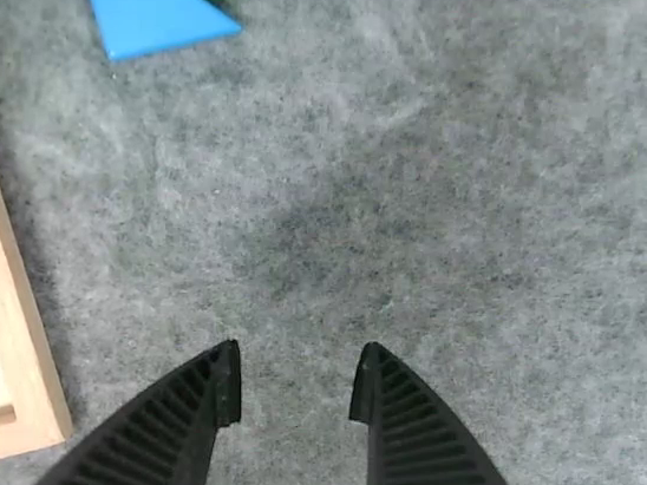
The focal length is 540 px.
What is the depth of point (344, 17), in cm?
14.4
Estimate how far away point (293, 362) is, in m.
0.157
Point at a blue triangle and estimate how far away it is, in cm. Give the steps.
Position in the image: (139, 21)
Edge pixels: (98, 25), (239, 25)
Size in the image = 239 - 98 = 141 px
Real size ≈ 3.5 cm
Distance from the camera = focal length * real size / size in the image = 540 * 3.5 / 141 = 13.4 cm
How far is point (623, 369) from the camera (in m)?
0.162
